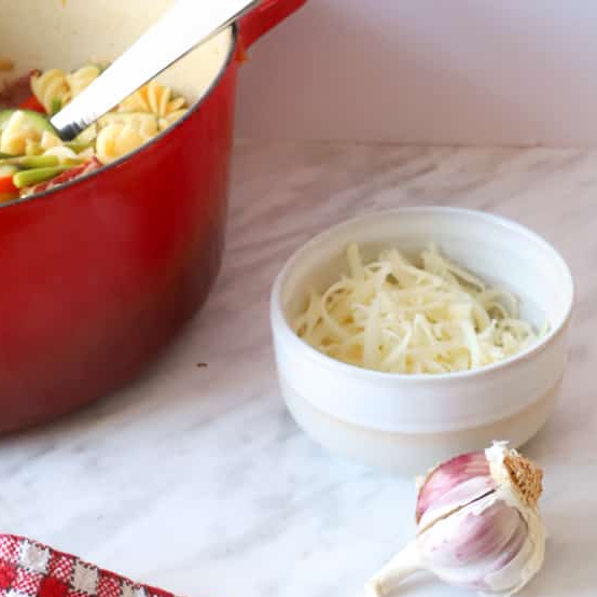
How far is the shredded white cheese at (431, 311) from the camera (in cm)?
101.3
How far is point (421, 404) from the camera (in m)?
0.977
